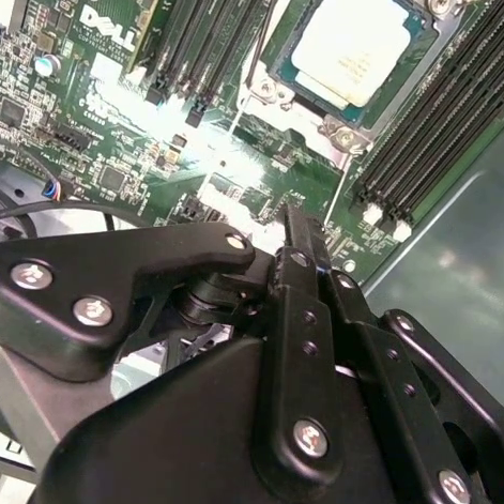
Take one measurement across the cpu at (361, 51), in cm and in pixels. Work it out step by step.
Actual size ≈ 4.4 cm
Endpoints: (311, 19), (392, 71)
Size in pixels = √((392 - 311)² + (71 - 19)²) = 96 px
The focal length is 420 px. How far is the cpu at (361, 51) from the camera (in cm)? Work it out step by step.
Distance from the camera = focal length · actual size / size in pixels = 420 · 4.4 / 96 = 19.3 cm
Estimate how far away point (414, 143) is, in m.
0.220
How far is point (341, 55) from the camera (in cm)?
19.3
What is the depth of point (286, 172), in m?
0.234
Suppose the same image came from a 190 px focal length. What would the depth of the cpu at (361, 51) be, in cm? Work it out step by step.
Distance from the camera = focal length · actual size / size in pixels = 190 · 4.4 / 96 = 8.7 cm
